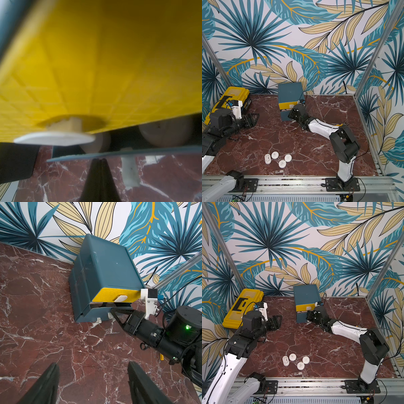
Operator: What's the remaining forward stroke to the teal drawer seen at 106,268? Answer in millimeters. Digits only.
Robot: 291
Operator: How far vertically does the teal drawer seen at 106,268 sit from the gripper's forward line, in the gripper's own frame? Answer in millimeters.
Robot: 19 up
Operator: How far must I translate sideways so my jaws align with the teal drawer seen at 106,268? Answer in millimeters.
Robot: 43 to the right
